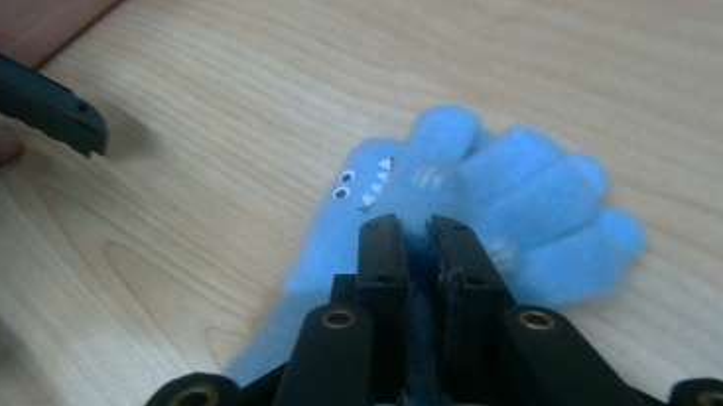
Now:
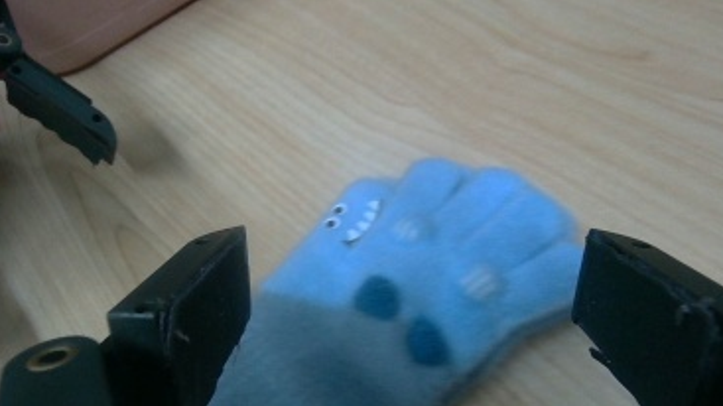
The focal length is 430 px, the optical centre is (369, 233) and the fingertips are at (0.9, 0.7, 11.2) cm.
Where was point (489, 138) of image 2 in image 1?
[495, 94]
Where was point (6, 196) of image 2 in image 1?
out of view
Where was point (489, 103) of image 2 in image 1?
[488, 55]
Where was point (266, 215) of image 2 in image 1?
[271, 208]
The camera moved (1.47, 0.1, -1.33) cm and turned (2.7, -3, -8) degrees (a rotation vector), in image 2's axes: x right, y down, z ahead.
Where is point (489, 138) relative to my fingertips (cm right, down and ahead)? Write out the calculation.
Same point in image 1: (495, 94)
Lens distortion: small
With the camera's turn undone = (495, 94) rotated by (-2.7, 3, 8) degrees = (535, 134)
Shift in x = 535 − 489 = 46 px
Pixels from centre = 535 − 369 = 166 px
Depth = (focal length × move right − pixels from centre × move ahead) / shift = (430 × 1.47 − 166 × (-1.33)) / 46 = (632.1 − (-220.78)) / 46 = 852.88 / 46 = 18.5 cm
Right of the camera = (x − centre x) × depth / focal length = (489 − 369) × 18.5 / 430 = 5.2 cm
Down from the camera = (y − centre y) × depth / focal length = (138 − 233) × 18.5 / 430 = -4.1 cm
Offset = (right, down, depth) − fingertips = (5.2, -4.1, 18.5) − (0.9, 0.7, 11.2) = (4.3, -4.8, 7.3) cm
Would the fingertips close on that exact spot? no
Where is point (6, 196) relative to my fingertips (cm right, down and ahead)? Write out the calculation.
Same point in image 1: out of view, so can't triangulate
Depth by eye ≈ 20.0 cm
Right of the camera ≈ -17.1 cm
Down from the camera ≈ -1.8 cm
Offset = (right, down, depth) − fingertips = (-17.1, -1.8, 20.0) − (0.9, 0.7, 11.2) = (-18.0, -2.5, 8.8) cm
Would the fingertips close on that exact spot? no
